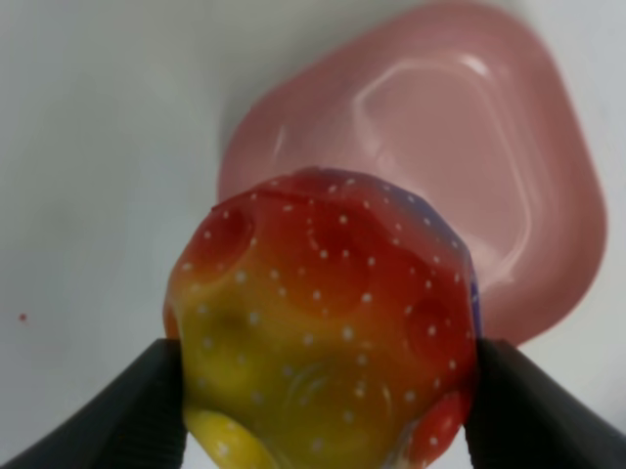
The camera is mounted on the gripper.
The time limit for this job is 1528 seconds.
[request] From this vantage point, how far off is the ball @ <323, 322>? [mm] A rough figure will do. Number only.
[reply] 100
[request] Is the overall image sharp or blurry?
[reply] Blurry
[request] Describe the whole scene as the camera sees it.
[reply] A shiny, rounded red and yellow object covered in small pale dots is near the camera, between two dark gripper fingers. Behind it, a pink container with rounded corners rests on a pale surface. A small reddish speck is also visible on the surface at the left.
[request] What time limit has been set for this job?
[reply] The time limit is 1528 seconds.
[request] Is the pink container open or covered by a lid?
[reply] Open, with no lid
